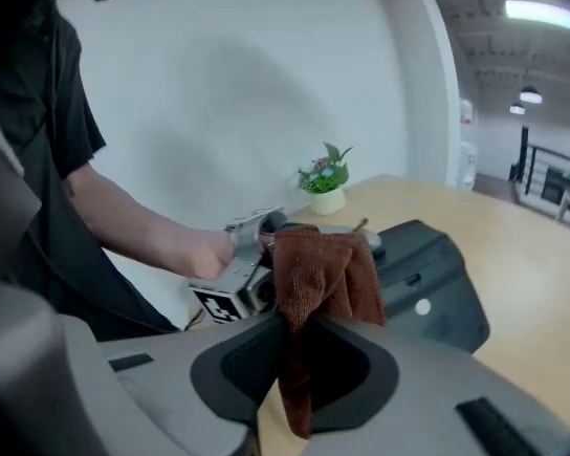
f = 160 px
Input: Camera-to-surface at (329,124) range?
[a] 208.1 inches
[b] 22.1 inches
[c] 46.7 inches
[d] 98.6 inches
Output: [b] 22.1 inches
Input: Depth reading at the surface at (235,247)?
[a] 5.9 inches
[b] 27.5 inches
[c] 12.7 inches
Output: [a] 5.9 inches
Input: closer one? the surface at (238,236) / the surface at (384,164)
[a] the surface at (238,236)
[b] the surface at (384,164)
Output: [a] the surface at (238,236)
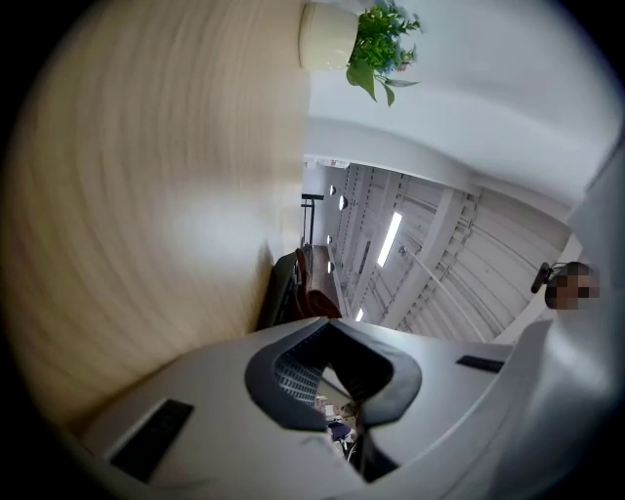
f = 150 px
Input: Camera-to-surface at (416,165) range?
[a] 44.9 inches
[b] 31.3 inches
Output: [a] 44.9 inches
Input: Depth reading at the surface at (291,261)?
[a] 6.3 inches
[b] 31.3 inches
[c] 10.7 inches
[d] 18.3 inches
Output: [a] 6.3 inches
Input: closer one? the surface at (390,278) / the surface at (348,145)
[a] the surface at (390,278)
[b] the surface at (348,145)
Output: [b] the surface at (348,145)
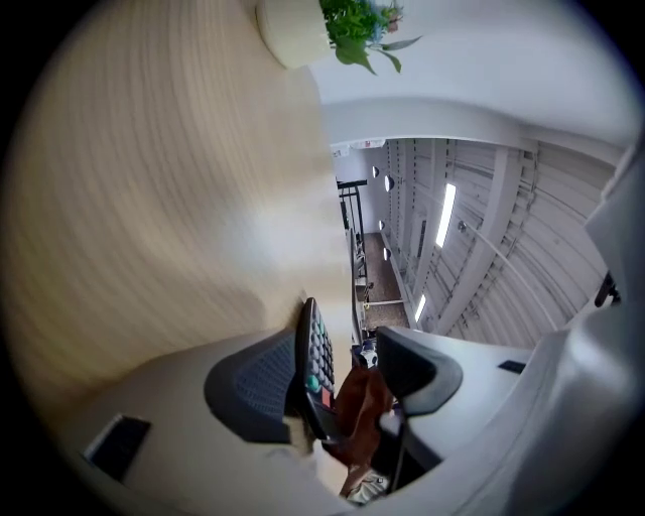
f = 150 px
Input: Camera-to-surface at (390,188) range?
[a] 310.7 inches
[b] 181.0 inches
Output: [b] 181.0 inches
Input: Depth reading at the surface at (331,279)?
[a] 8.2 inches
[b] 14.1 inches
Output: [b] 14.1 inches
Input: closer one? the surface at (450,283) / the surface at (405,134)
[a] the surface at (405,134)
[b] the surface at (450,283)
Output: [a] the surface at (405,134)
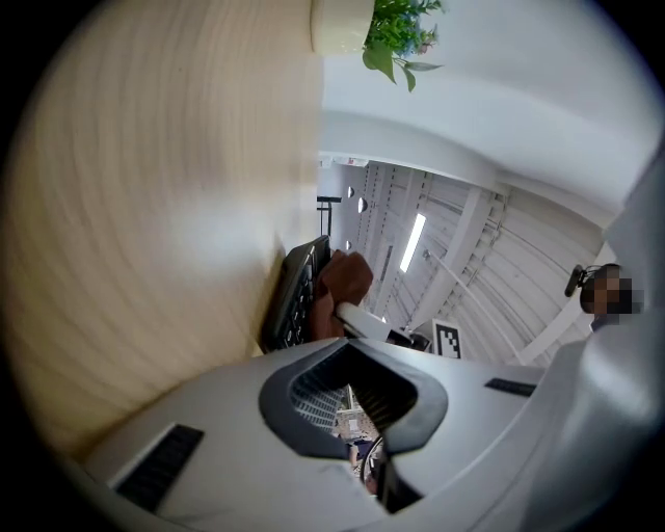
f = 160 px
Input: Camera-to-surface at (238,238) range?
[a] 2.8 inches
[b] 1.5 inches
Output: [a] 2.8 inches
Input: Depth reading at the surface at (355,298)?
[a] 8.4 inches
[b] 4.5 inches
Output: [a] 8.4 inches
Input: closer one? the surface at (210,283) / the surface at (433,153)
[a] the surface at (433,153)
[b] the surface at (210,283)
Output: [b] the surface at (210,283)
